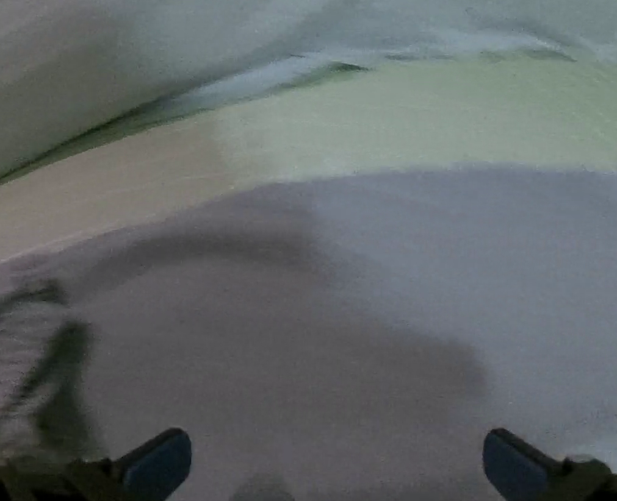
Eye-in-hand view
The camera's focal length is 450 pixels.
How far does the garment at [454, 294] lie from the point of view of this shot?

Close to 235 mm.

How much farther away does point [143, 152] sit than point [580, 292]?

About 175 mm further away.

Under 700 mm from the camera, point [318, 113]?

Yep.

How far away from the viewer does point [165, 86] sit?

Estimated at 425 mm.

200 mm: is point [195, 66] farther than that from the camera?

Yep.

Depth to point [257, 89], please.

I'd estimate 453 mm.

How far does point [259, 55] lie from the point of view of this shot?

Around 439 mm.

Determine the distance from point [259, 55] to the garment at [454, 294].

About 332 mm.

